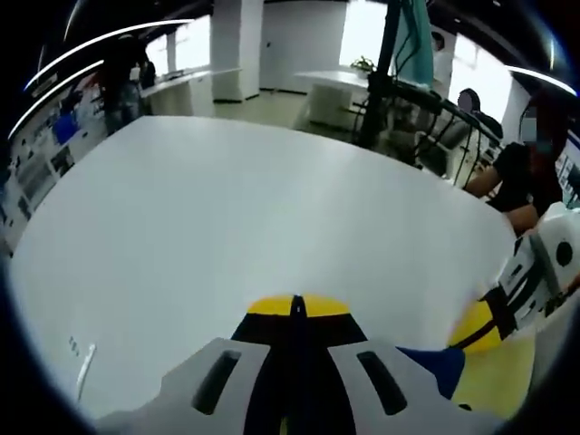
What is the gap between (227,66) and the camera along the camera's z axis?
8.853ft

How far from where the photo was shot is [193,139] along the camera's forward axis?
312 millimetres

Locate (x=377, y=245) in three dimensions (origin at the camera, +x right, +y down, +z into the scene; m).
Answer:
(0.080, 0.030, 0.180)

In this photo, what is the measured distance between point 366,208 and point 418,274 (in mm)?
95

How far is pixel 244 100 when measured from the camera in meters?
3.15

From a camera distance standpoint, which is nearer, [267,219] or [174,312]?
[174,312]

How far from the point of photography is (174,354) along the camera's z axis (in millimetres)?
90

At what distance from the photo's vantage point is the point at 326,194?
0.23 meters

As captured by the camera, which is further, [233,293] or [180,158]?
[180,158]

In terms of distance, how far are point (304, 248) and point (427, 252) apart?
13.9cm

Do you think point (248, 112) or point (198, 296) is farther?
point (248, 112)

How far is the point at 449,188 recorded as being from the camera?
0.28m

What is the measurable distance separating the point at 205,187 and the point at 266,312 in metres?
0.18

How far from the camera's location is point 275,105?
9.795 feet

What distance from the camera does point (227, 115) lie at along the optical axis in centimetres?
253.0

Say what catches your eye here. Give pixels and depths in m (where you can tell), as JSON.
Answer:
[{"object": "template", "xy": [497, 381]}, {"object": "rack", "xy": [419, 91], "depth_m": 0.289}, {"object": "blue garment", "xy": [435, 364]}, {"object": "seated person", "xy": [526, 172]}]

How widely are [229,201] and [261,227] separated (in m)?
0.05

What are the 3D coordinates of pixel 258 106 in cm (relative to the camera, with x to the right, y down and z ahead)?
(-67.5, -186.5, 290.5)
